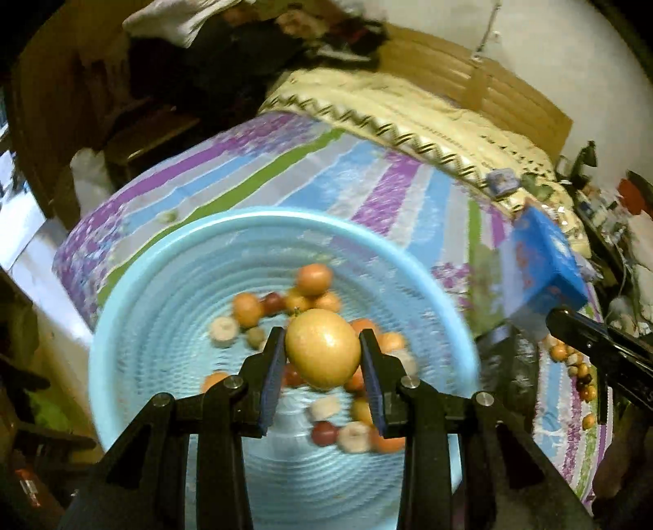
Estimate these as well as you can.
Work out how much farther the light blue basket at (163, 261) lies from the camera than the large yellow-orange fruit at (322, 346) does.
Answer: ~11 cm
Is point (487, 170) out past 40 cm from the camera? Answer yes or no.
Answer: yes
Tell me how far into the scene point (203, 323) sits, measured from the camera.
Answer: ~27 cm
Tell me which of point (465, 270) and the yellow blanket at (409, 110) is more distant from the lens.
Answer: the yellow blanket at (409, 110)
